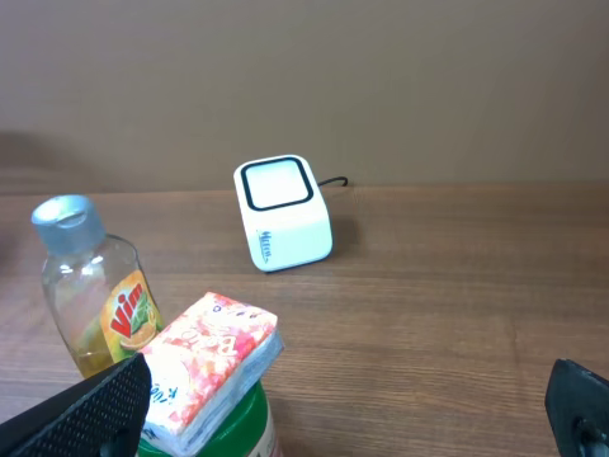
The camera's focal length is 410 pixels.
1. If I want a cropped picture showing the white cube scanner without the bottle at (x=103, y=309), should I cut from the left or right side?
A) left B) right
A
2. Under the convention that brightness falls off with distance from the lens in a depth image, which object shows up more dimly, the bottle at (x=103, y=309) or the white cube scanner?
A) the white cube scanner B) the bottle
A
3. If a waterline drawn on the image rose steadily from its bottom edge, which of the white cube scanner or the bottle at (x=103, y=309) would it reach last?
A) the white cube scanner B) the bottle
A
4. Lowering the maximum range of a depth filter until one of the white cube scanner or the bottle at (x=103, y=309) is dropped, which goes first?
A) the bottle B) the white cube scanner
B
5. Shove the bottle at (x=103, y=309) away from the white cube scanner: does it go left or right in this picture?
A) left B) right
A
